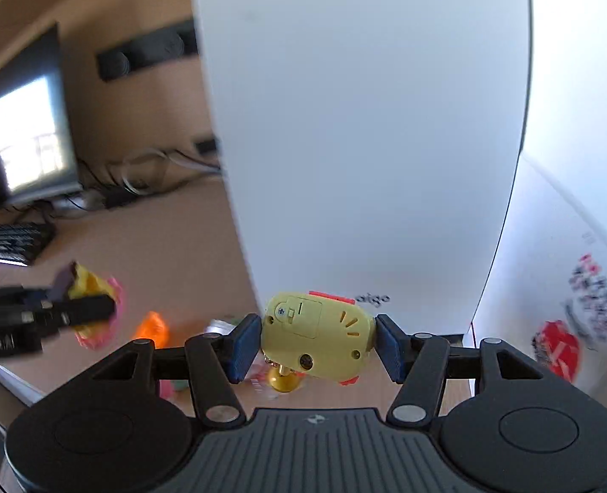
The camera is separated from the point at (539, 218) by 16.5 cm.
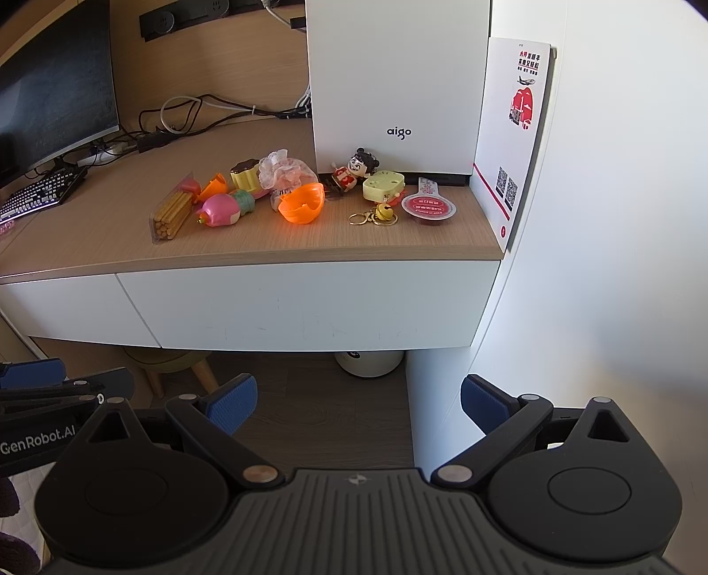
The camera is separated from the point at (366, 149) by 41.4 cm.
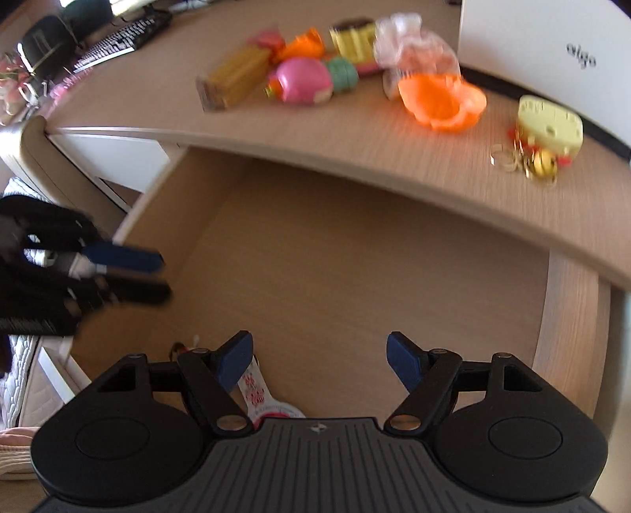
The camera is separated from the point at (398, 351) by 10.8 cm.
